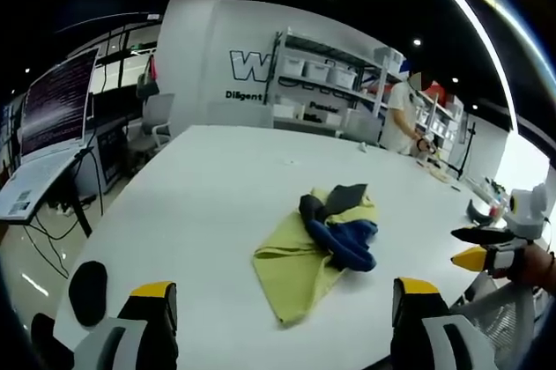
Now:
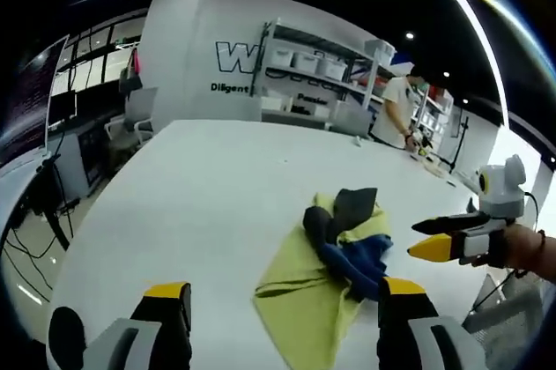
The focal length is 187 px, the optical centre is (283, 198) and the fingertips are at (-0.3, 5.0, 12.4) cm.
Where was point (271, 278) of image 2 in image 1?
[269, 244]
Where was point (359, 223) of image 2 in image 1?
[345, 209]
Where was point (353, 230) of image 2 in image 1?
[340, 214]
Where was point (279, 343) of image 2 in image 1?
[269, 293]
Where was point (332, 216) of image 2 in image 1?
[324, 204]
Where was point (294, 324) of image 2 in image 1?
[282, 280]
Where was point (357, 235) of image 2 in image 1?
[342, 218]
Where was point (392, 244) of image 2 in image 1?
[377, 231]
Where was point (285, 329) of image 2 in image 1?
[275, 282]
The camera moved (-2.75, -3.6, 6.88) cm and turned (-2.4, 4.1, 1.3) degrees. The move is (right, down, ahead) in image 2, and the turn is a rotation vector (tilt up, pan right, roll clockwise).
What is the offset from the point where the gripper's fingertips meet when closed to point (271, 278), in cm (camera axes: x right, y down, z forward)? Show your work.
Match in image 1: (269, 244)
Lens distortion: too large to triangulate
Estimated depth ≈ 21.4 cm
Right of the camera ≈ -1.5 cm
Down from the camera ≈ 9.7 cm
Offset = (right, down, depth) - fingertips = (-1.5, 9.7, 21.4) - (-0.3, 5.0, 12.4) = (-1.2, 4.7, 9.0) cm
Between the fingers? no
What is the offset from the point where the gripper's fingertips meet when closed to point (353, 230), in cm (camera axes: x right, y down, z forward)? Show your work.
Match in image 1: (340, 214)
Lens distortion: too large to triangulate
Estimated depth ≈ 27.2 cm
Right of the camera ≈ 10.8 cm
Down from the camera ≈ 4.8 cm
Offset = (right, down, depth) - fingertips = (10.8, 4.8, 27.2) - (-0.3, 5.0, 12.4) = (11.1, -0.2, 14.8) cm
Between the fingers? no
